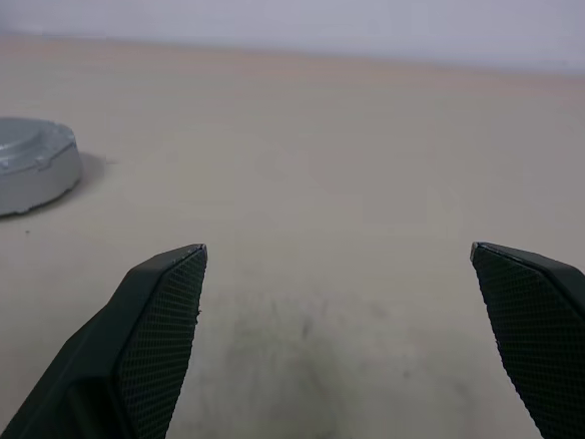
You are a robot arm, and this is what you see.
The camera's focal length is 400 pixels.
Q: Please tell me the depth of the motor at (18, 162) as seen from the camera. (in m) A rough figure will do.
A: around 0.22 meters
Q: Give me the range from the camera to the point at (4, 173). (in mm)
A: around 211 millimeters
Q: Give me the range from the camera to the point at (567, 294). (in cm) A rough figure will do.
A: around 7 centimeters
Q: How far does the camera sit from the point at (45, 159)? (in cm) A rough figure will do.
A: around 22 centimeters
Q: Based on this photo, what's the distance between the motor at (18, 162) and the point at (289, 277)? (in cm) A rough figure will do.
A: around 16 centimeters
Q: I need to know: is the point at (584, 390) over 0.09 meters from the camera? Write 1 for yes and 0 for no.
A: 0
